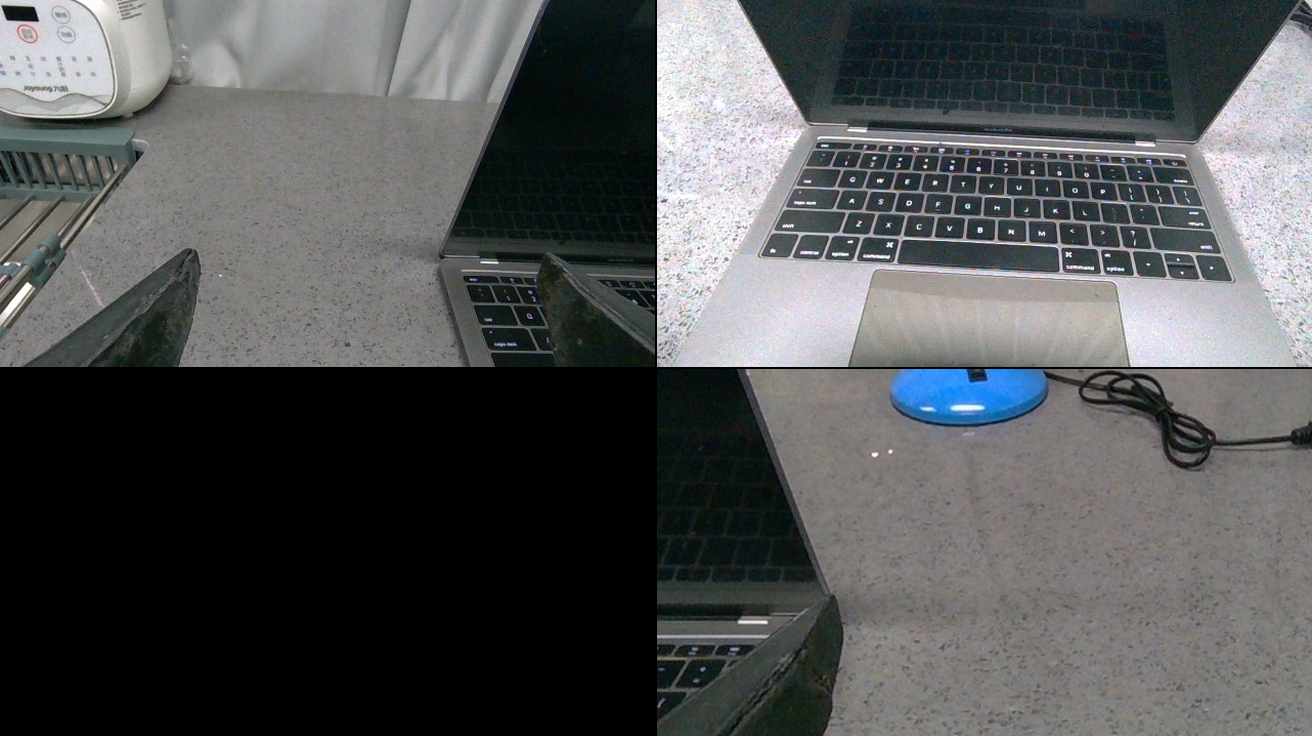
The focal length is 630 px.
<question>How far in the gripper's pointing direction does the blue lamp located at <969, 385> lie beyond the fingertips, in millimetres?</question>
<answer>422</answer>
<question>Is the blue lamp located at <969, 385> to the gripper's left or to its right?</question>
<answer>left</answer>
